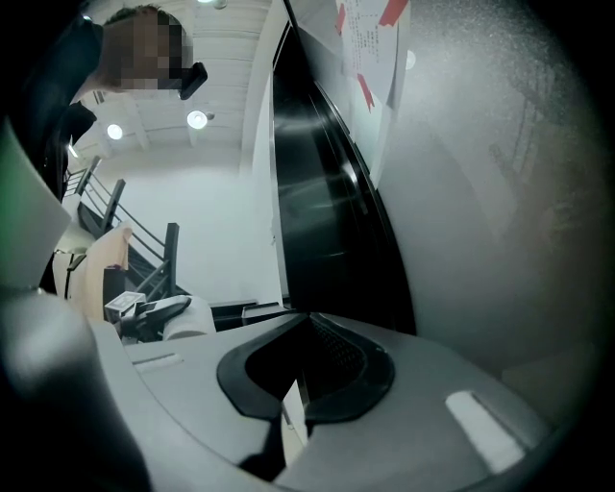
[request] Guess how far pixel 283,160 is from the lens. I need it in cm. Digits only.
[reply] 39.7
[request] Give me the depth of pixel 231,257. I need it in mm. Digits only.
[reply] 3164
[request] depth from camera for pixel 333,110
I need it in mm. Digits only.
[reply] 463
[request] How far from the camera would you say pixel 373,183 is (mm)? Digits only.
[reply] 350
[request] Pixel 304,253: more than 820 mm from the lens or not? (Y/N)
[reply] N
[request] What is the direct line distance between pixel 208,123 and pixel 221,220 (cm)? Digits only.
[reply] 329.1
